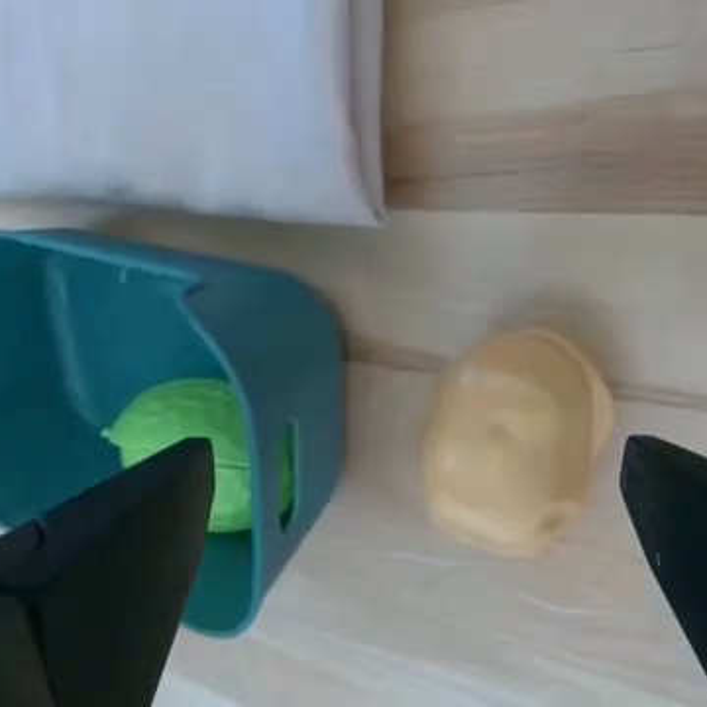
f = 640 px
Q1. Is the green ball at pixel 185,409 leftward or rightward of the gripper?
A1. Left.

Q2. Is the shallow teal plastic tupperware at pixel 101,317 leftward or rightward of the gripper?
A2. Left.

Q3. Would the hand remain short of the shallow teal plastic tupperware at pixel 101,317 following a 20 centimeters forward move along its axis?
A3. No.

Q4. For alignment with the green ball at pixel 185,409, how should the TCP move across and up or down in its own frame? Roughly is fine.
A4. Left 7 centimeters / down 3 centimeters.

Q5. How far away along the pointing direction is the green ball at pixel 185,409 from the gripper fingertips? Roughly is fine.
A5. Around 8 centimeters.

